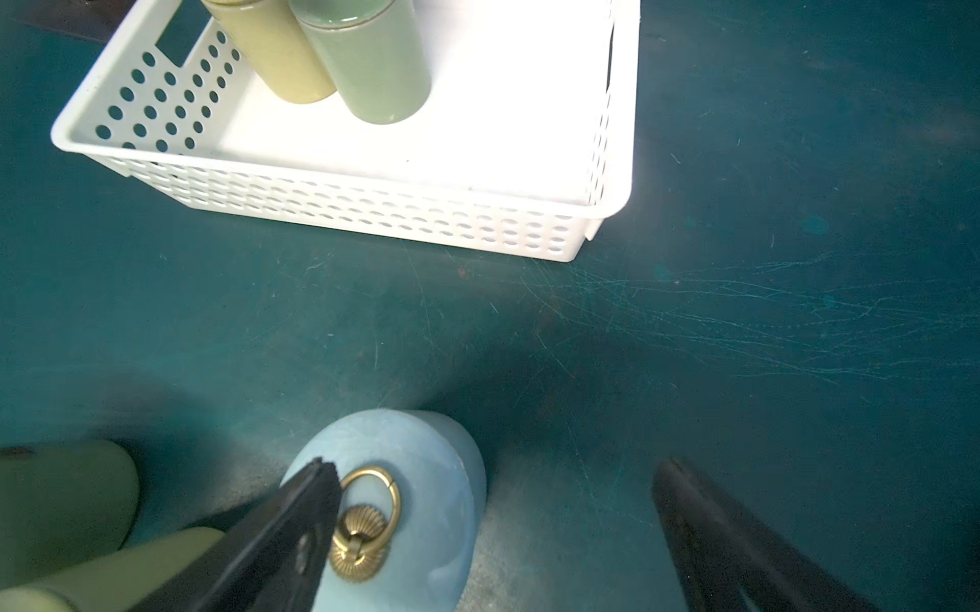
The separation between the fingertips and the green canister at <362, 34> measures 10.3 inches.
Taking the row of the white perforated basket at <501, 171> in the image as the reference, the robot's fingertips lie below it.
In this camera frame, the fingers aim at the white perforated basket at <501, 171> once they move up.
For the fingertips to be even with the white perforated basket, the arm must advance 9.2 inches.
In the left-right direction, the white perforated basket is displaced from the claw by 0.3 inches right.
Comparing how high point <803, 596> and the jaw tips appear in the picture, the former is lower.
